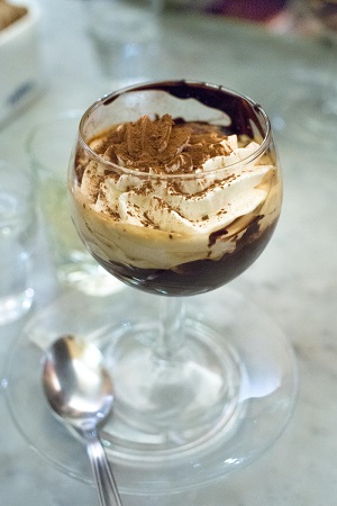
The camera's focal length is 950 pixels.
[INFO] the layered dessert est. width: 77 millimeters
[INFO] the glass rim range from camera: 338 millimeters
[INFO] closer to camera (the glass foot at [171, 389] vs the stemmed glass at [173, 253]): The stemmed glass
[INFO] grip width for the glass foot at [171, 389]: 66 millimeters
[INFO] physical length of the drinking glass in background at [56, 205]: 88 millimeters
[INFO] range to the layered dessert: 345 millimeters
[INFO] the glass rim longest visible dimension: 72 millimeters
